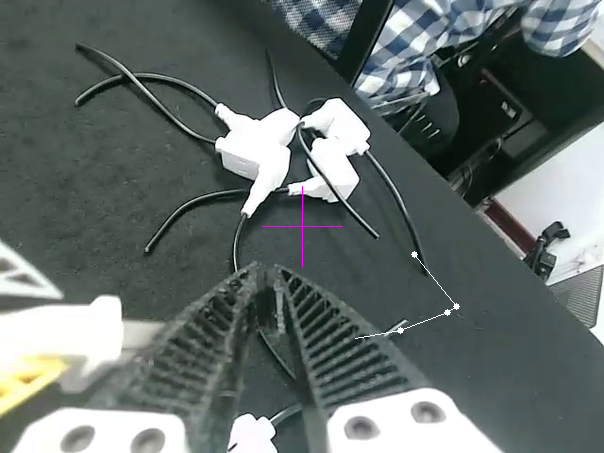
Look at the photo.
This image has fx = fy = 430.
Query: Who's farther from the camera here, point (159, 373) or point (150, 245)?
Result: Point (150, 245).
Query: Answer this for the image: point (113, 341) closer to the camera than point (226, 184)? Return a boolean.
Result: True
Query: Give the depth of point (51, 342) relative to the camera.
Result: 83 mm.
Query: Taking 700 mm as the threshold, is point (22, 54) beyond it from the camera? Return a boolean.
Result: False
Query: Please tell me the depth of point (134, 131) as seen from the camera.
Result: 311 mm.
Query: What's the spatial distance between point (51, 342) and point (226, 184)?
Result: 244 mm.
